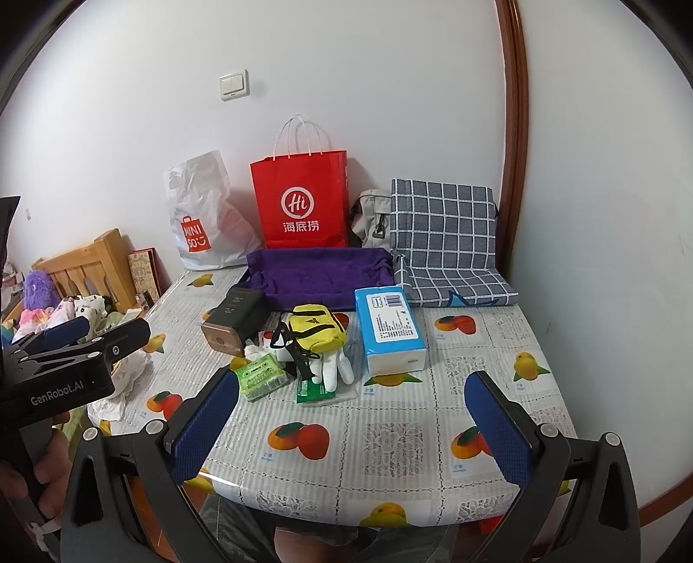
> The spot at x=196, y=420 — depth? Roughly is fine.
approx. 0.07 metres
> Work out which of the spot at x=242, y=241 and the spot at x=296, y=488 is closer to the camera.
the spot at x=296, y=488
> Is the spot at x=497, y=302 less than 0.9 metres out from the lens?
yes
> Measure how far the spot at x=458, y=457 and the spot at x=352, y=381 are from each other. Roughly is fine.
approx. 0.19 metres
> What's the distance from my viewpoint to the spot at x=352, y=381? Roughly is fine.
approx. 0.38 metres
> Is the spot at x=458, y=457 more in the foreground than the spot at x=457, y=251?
yes
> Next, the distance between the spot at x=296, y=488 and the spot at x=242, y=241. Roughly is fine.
approx. 0.61 metres
